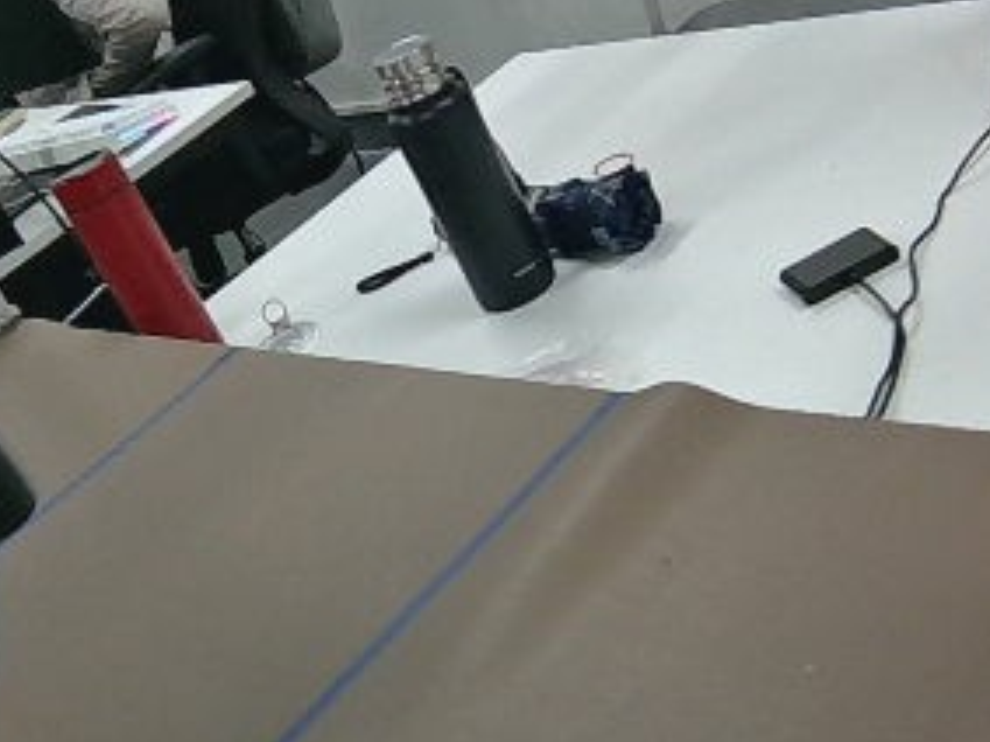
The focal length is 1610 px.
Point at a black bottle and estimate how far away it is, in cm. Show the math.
Location: (484, 222)
Endpoints: (397, 43), (525, 300)
Span in pixels = sqrt((525 - 397)**2 + (300 - 43)**2) = 287 px
True span ~ 22.9 cm
Depth = focal length * true span / span in pixels = 1610 * 22.9 / 287 = 128.5 cm
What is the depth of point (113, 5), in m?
2.936
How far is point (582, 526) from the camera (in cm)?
78.4
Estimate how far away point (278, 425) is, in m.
1.042
